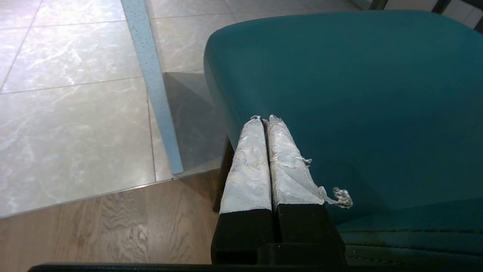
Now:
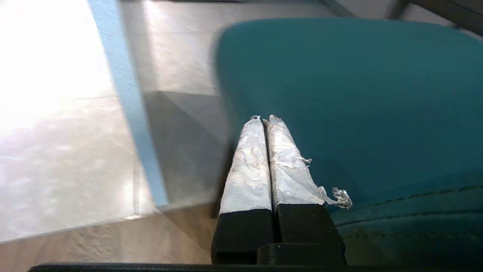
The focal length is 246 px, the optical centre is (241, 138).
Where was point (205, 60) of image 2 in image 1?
hidden
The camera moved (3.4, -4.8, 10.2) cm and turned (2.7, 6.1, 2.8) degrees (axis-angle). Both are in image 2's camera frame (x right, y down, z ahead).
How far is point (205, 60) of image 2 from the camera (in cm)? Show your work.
Match in image 1: hidden, so can't triangulate
Depth by eye ≈ 143.6 cm
